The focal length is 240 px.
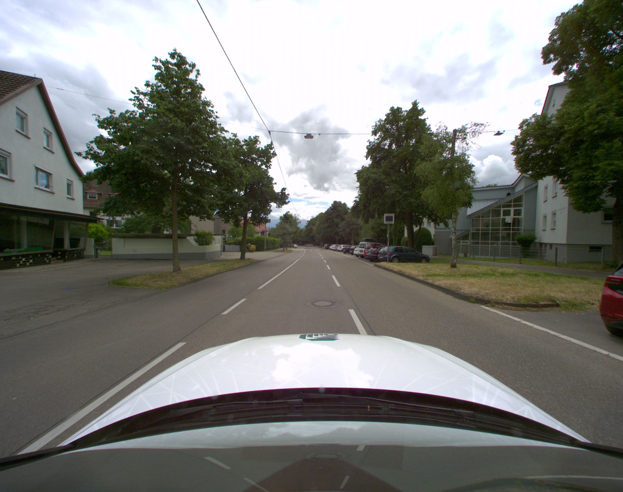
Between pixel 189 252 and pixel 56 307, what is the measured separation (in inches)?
625

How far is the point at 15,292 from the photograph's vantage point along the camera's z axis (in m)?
6.86

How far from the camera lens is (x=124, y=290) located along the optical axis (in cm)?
780

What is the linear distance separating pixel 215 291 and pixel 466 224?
35926 mm

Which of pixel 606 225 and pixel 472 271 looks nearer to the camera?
pixel 472 271

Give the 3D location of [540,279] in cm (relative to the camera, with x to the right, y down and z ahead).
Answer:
(865, 127, 882)

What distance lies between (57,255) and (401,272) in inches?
814

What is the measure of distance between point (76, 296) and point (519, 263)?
24.4m

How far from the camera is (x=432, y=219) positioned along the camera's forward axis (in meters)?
26.8

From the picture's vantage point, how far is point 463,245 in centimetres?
3114

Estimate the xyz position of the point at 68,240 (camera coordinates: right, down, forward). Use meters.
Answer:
(-15.62, -0.34, 15.47)

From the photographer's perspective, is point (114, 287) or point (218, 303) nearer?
point (218, 303)

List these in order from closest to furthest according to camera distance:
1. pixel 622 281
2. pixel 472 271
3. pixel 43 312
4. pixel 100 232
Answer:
pixel 622 281 < pixel 43 312 < pixel 472 271 < pixel 100 232

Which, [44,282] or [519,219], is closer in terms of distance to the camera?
[44,282]

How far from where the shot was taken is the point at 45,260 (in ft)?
45.3

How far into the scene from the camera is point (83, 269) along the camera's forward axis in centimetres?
1200

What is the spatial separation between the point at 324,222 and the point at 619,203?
6497cm

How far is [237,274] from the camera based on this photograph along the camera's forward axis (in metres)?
12.3

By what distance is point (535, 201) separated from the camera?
24.3m

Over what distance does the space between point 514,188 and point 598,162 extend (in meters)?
23.4

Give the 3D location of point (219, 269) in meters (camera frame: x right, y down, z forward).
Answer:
(-5.12, 1.28, 13.31)

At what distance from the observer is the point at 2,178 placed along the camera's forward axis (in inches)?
467

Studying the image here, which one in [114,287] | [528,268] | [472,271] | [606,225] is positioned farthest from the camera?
[606,225]
